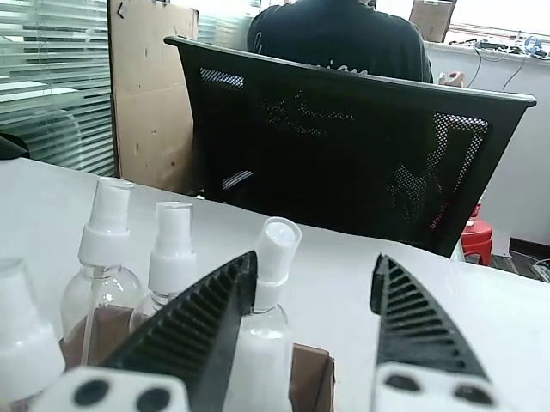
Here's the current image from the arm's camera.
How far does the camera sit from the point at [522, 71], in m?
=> 1.750m.
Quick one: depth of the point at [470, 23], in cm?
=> 182.7cm.
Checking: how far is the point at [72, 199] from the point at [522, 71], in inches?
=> 76.4in.
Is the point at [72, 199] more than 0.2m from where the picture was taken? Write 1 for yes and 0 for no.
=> 1
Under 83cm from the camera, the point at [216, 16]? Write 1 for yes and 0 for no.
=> 0
